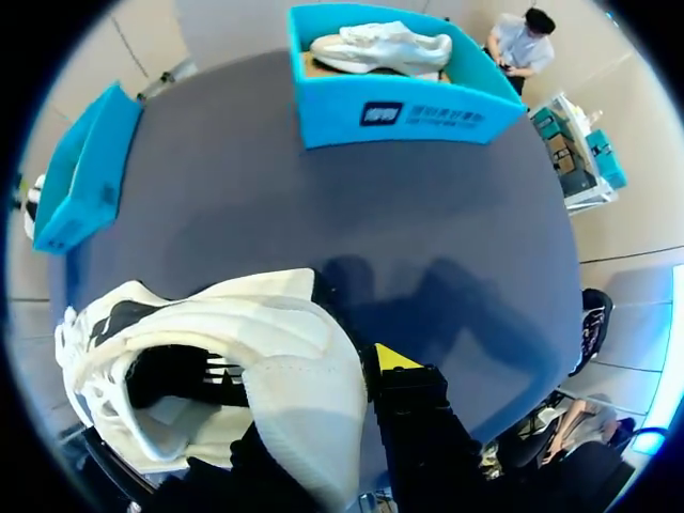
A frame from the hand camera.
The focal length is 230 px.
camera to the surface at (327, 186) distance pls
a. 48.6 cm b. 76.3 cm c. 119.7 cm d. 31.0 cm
d
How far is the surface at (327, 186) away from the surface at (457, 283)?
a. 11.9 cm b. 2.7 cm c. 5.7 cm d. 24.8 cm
d
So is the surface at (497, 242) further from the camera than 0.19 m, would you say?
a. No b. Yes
b
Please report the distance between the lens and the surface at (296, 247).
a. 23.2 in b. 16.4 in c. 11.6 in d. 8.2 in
c
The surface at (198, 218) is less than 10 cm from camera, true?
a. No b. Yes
a
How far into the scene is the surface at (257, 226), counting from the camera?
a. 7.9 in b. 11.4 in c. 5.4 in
b
